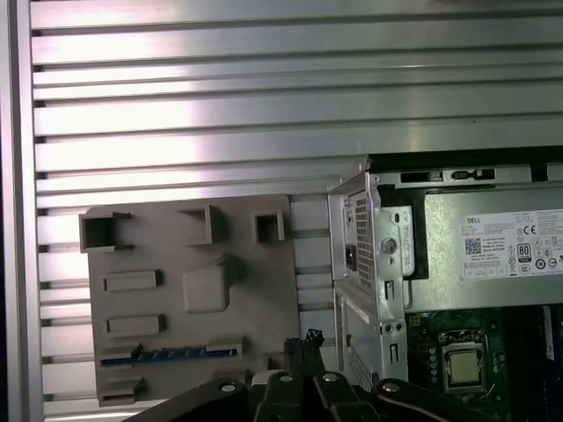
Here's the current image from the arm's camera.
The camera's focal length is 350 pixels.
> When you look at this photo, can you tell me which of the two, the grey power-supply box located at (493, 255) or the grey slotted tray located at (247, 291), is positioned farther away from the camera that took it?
The grey slotted tray.
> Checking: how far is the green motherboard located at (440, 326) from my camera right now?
0.364 m.
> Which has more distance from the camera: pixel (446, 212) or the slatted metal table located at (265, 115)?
The slatted metal table located at (265, 115).
